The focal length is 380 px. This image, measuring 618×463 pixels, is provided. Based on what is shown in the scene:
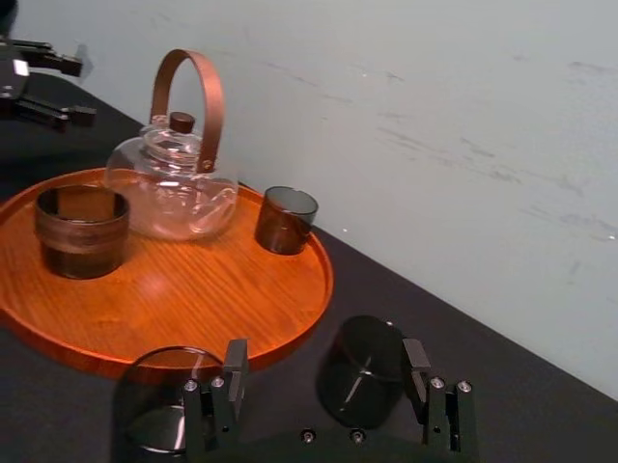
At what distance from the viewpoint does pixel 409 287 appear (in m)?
0.484

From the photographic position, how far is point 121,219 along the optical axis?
320 millimetres

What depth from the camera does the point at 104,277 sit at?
1.115 feet

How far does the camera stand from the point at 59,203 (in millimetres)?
338

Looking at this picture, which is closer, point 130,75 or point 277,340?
point 277,340

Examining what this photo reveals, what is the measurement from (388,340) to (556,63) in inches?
12.48

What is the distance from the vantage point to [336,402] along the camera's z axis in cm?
28.8

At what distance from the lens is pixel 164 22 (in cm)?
61.5

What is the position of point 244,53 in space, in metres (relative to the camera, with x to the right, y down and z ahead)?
(-0.097, -0.269, 0.553)

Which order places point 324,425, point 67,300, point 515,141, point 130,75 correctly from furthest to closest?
point 130,75, point 515,141, point 67,300, point 324,425

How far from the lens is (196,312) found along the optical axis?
1.111 feet

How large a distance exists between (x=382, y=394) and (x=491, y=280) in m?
0.261

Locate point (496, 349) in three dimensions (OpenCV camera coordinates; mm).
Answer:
(210, 127, 427)

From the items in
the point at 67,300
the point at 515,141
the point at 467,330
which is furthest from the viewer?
the point at 467,330

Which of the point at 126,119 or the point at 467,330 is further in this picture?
the point at 126,119

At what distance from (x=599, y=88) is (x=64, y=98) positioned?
801 mm

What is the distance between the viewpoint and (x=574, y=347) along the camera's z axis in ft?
1.412

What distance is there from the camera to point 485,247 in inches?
17.77

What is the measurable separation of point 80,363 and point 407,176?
1.281 feet

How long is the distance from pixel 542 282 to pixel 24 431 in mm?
483

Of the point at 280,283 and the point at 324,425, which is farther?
the point at 280,283

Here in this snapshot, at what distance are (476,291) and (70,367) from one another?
16.87 inches

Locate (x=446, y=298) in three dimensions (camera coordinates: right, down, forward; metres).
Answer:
(0.176, 0.080, 0.494)
